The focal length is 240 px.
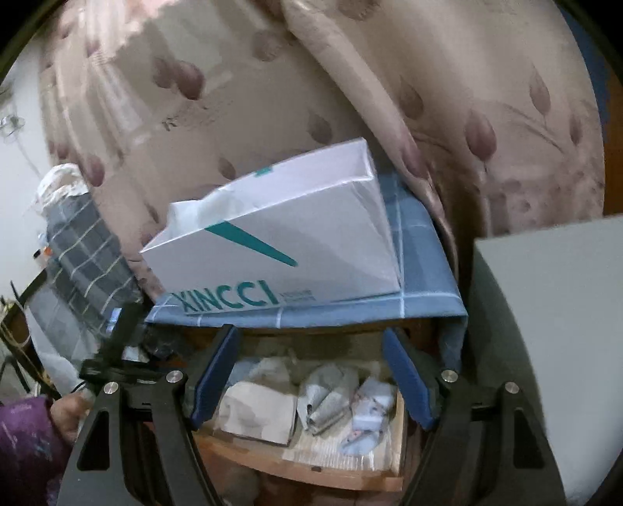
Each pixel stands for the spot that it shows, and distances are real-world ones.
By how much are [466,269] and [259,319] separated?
0.48 m

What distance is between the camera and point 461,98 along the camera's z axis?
0.891 feet

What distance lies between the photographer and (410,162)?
32.4 centimetres

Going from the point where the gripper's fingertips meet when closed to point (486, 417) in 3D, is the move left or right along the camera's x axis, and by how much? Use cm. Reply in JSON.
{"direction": "right", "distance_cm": 6.2}

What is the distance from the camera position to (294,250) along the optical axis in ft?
0.67

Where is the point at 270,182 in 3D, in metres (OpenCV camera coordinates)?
(-0.070, -0.147, 0.406)

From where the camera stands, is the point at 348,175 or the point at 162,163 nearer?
the point at 348,175

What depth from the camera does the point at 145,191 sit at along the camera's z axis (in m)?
0.61

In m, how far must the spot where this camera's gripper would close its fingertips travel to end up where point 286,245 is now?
0.09

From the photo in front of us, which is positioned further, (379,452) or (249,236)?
(379,452)

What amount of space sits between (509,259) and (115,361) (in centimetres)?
46.2

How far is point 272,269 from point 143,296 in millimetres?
1028

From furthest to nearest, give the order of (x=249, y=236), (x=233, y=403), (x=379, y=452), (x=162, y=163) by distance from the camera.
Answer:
(x=162, y=163)
(x=233, y=403)
(x=379, y=452)
(x=249, y=236)

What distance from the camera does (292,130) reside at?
49.1 cm

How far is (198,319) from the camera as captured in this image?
0.989ft

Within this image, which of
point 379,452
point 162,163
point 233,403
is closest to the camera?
point 379,452

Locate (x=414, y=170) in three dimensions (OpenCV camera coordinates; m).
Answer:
(0.164, -0.147, 0.330)

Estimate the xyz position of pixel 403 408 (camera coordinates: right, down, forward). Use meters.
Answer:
(0.121, 0.186, 0.253)

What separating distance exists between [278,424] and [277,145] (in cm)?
58.4

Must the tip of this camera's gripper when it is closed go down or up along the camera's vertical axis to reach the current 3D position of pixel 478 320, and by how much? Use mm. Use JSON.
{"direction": "down", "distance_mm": 44}

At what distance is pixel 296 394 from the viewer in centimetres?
37.1

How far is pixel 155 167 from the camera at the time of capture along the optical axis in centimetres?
58.3

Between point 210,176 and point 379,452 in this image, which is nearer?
point 379,452

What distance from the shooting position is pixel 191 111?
48.8 centimetres

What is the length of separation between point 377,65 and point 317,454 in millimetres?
698

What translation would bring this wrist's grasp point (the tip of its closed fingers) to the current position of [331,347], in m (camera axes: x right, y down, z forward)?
(0.041, 0.128, 0.329)

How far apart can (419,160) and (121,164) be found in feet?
2.78
